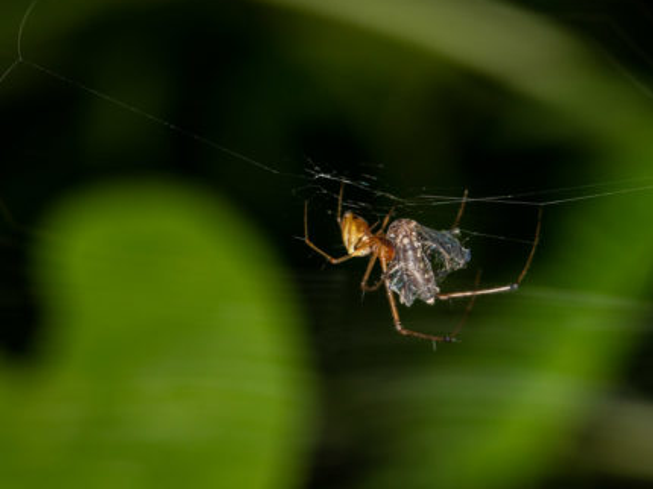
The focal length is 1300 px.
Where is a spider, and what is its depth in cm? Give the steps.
Position in the image: (410, 258)
Opposite edges: (304, 228), (514, 289)
Size in pixels = √((514 − 304)² + (289 − 228)²) = 219 px
Real size ≈ 1.5 cm
Depth = focal length × real size / size in pixels = 1300 × 1.5 / 219 = 8.9 cm
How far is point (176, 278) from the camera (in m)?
0.08
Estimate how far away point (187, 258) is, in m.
0.08
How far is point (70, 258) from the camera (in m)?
0.08
